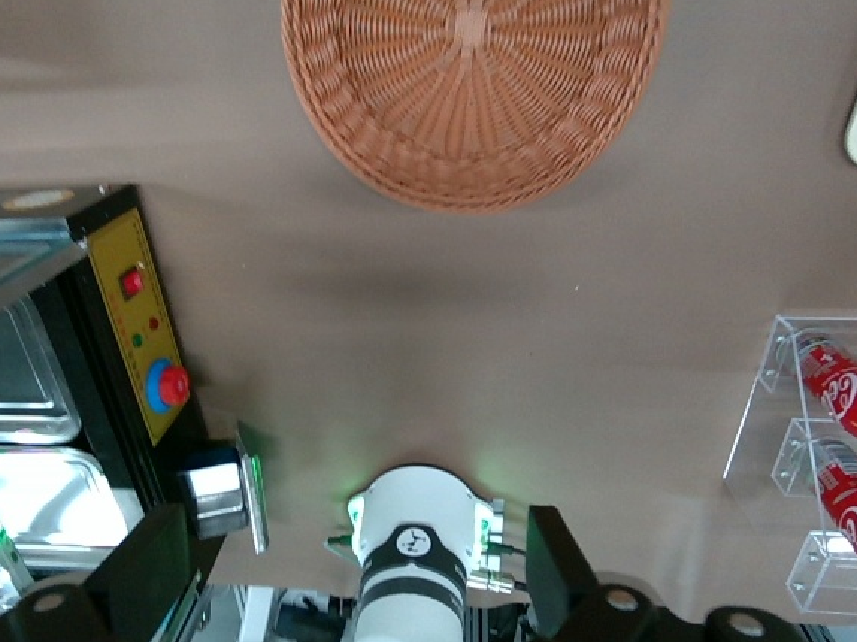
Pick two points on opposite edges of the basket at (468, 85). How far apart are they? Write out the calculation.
True size: about 27.6 cm
Edge pixels: (296, 87), (644, 87)
Size in pixels = 644 - 296 = 348 px
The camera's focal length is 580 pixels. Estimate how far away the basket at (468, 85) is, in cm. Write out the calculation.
Distance from the camera = focal length * true size / size in pixels = 580 * 27.6 / 348 = 46.0 cm
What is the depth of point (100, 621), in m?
0.105
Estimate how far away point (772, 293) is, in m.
0.574
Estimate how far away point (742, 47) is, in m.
0.476
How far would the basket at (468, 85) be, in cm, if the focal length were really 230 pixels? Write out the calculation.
Distance from the camera = focal length * true size / size in pixels = 230 * 27.6 / 348 = 18.2 cm
